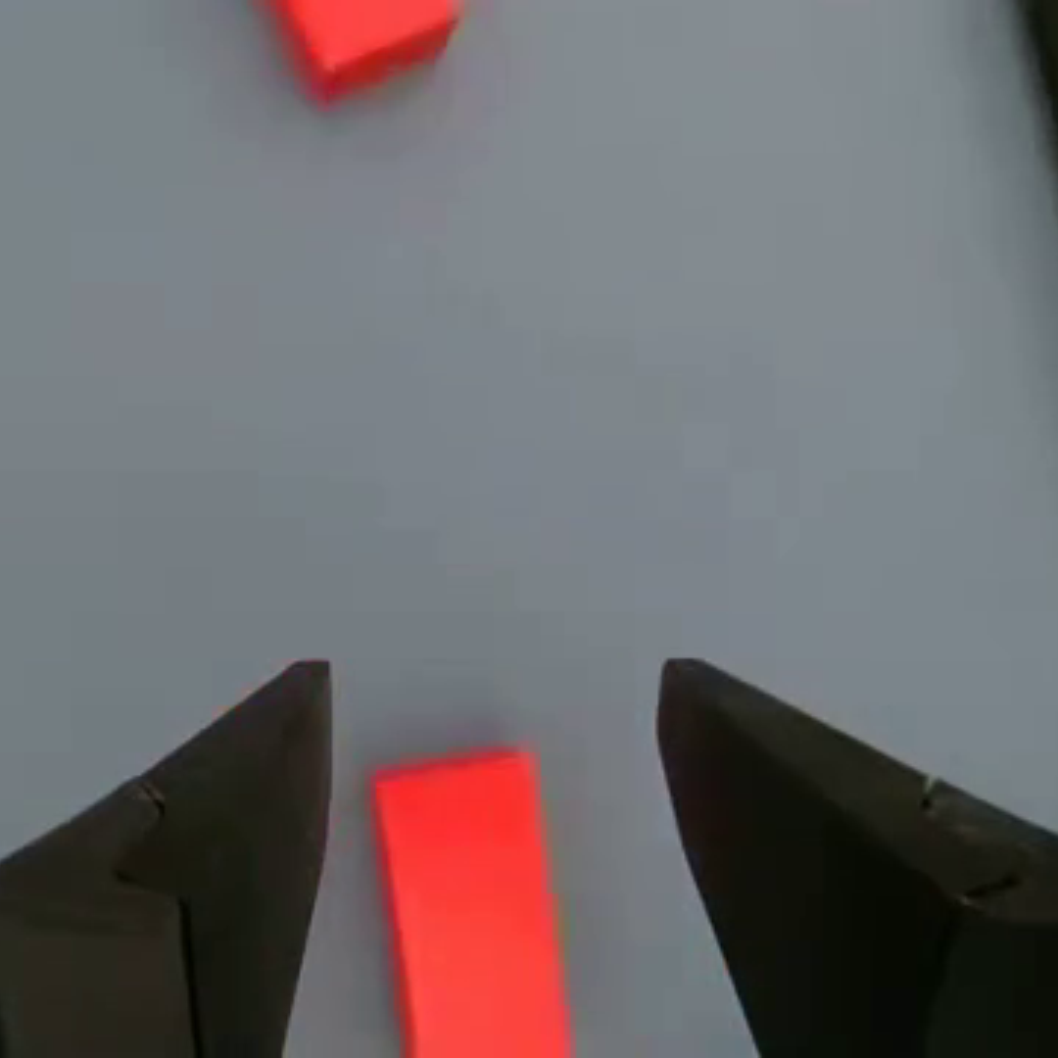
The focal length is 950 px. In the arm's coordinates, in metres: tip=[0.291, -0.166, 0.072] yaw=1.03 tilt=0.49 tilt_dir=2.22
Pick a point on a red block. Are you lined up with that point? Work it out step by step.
Red block: pixel (454, 806)
Spot straight below the gripper: (380, 663)
Offset right in the image ≈ 0.011 m
Offset up in the image ≈ -0.026 m
Image right, in the arm's axes = (cos(yaw), sin(yaw)) = (cos(1.03), sin(1.03)) = (0.515, 0.857)
Image up, in the arm's axes = (-sin(yaw), cos(yaw)) = (-0.857, 0.515)
Move = offset right · image right + offset up · image up = 0.011 · (0.515, 0.857) + (-0.026) · (-0.857, 0.515) = (0.028, -0.004) m
New position = tip + move = (0.291, -0.166) + (0.028, -0.004) = (0.319, -0.170) m
Length of the move = √(0.028² + (-0.004)²) = 0.028 m
Lined up (within 0.02 m)? 0.028 ≥ 0.02, so no
